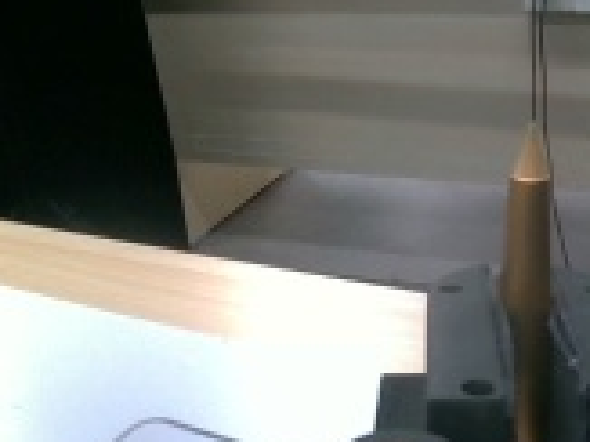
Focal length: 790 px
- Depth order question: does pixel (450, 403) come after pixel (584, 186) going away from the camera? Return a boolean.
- False
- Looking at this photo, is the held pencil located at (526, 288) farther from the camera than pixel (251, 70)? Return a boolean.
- False
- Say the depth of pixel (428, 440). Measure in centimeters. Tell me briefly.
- About 7 cm.
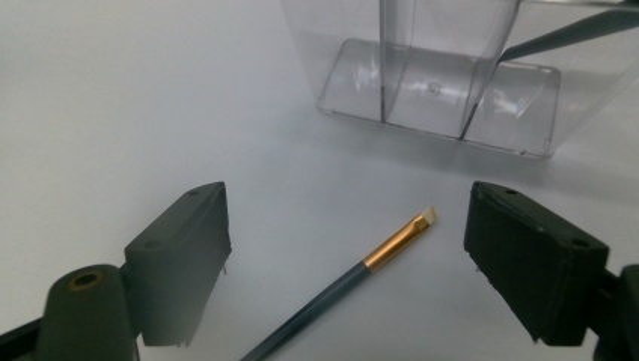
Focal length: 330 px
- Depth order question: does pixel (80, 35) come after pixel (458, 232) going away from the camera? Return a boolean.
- True
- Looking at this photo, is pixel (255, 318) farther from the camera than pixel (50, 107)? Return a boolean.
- False
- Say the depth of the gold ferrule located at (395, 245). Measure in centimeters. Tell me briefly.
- About 15 cm.
